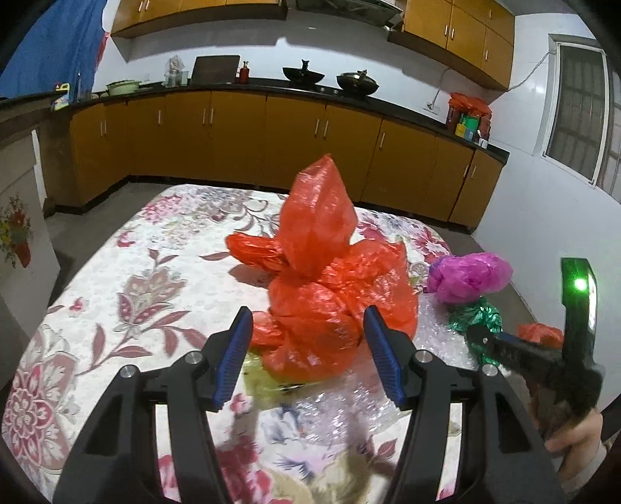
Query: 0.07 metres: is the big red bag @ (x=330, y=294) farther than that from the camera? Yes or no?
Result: yes
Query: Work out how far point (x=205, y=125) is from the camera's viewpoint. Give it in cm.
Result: about 133.4 centimetres
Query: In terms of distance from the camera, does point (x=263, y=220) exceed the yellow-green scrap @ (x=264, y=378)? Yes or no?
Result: yes
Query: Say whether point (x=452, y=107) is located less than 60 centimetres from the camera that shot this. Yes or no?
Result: no
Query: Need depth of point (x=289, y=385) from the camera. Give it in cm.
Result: about 14.3 centimetres
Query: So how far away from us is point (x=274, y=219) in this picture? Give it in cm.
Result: about 35.9 centimetres
